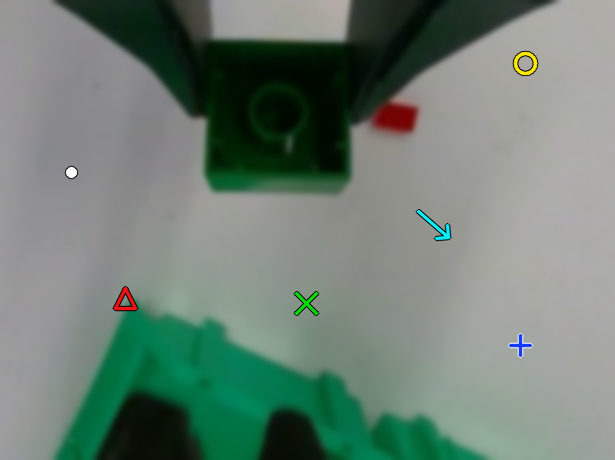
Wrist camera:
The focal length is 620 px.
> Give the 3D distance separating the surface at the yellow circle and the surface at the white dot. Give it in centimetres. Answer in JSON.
{"answer_cm": 29.0}
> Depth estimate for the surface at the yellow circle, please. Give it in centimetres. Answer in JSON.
{"answer_cm": 38.4}
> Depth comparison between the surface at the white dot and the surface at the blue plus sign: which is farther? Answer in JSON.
{"answer": "surface at the blue plus sign"}
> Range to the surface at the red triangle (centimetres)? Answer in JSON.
{"answer_cm": 40.4}
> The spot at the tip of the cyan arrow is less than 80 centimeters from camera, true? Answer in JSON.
{"answer": true}
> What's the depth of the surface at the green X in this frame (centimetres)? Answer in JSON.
{"answer_cm": 41.6}
